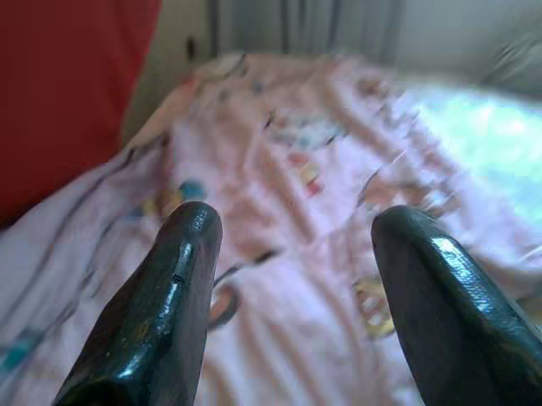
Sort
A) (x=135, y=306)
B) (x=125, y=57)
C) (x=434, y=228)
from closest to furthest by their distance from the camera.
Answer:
(x=135, y=306), (x=434, y=228), (x=125, y=57)

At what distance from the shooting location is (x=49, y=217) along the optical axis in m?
0.479

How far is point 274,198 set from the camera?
60.2 centimetres

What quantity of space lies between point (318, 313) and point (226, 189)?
0.299m

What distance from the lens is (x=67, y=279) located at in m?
0.430

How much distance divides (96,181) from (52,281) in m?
0.219

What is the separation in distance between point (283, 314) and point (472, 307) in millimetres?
316

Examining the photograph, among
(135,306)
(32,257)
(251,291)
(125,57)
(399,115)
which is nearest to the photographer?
(135,306)

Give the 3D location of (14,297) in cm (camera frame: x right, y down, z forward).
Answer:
(-29.2, 10.5, 38.2)

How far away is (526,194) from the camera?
0.704 metres

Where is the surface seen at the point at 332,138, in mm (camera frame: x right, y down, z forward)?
(136, -153, 794)

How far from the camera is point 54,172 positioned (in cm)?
51.6

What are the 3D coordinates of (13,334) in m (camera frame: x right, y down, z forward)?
(-0.278, 0.139, 0.363)

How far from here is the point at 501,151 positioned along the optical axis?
0.837m

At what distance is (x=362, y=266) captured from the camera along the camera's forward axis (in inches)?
17.25

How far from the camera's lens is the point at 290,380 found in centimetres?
32.1

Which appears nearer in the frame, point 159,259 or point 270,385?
point 159,259

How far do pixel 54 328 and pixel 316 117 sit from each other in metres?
0.697

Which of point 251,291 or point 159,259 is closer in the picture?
point 159,259

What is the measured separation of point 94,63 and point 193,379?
52.9 centimetres

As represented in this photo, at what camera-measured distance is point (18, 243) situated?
427 mm

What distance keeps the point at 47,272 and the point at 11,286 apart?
0.126 ft

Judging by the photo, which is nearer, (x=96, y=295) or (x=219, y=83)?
(x=96, y=295)
